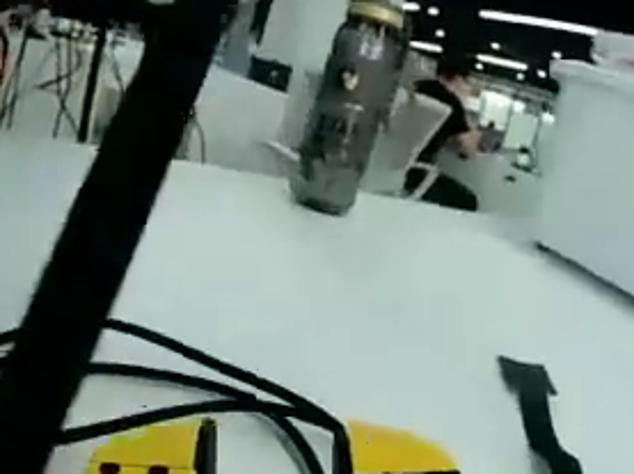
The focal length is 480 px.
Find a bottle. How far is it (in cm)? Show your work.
Pixel: (365, 60)
Edges: (318, 84), (387, 108)
Size in the image = sqrt((387 - 318)^2 + (108 - 84)^2) = 73 px
Real size: about 7.5 cm
Depth = focal length * real size / size in the image = 480 * 7.5 / 73 = 49.3 cm
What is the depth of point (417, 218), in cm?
61.5
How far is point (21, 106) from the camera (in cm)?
161.2
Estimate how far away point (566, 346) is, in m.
0.324
